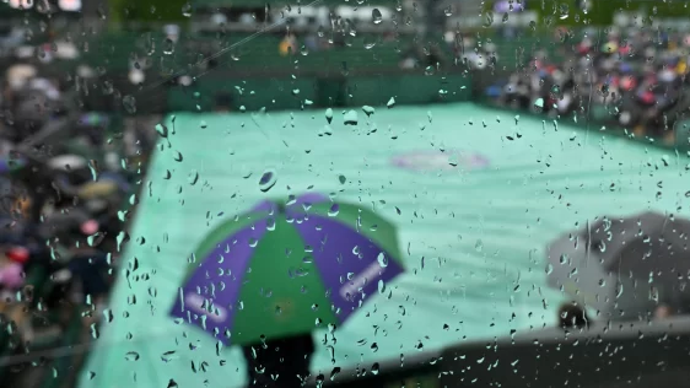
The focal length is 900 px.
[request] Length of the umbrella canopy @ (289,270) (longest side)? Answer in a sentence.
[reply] The physical length of the umbrella canopy @ (289,270) comes to roughly 1.07 m.
